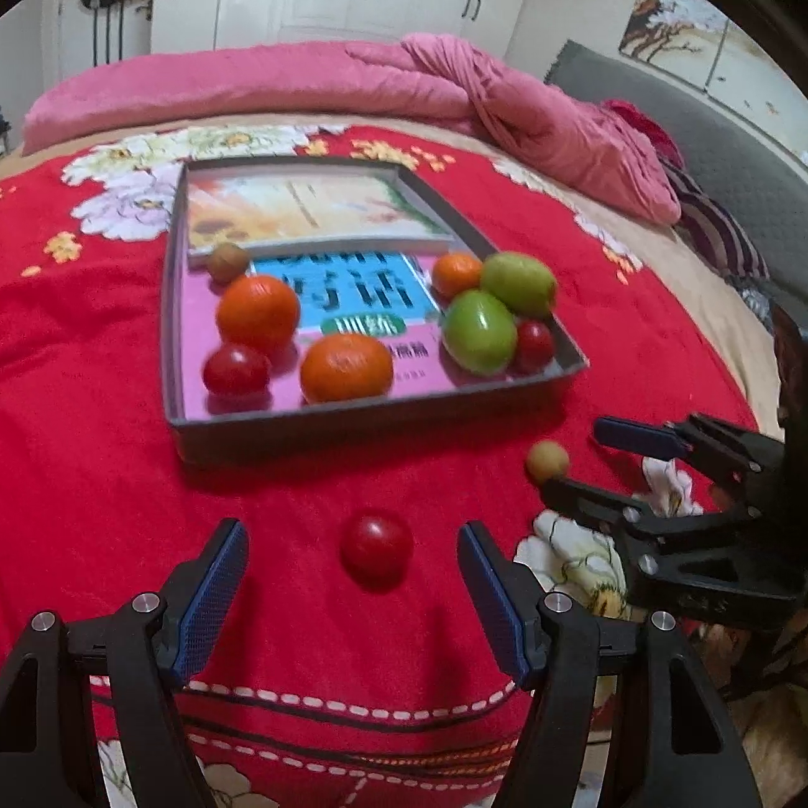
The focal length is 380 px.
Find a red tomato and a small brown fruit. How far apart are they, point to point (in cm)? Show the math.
Red tomato: pixel (234, 368), depth ≈ 15.3 cm
Small brown fruit: pixel (227, 262), depth ≈ 20.2 cm
Difference across the image ≈ 7.6 cm
Depth difference = 20.2 − 15.3 = 4.9 cm
Straight-line distance = √(difference across the image² + depth difference²) = √(7.6² + 4.9²) = 9.0 cm
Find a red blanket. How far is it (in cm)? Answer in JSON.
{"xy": [358, 713], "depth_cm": 11.7}
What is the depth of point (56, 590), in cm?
11.1
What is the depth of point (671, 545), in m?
0.097
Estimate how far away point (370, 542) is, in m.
0.139
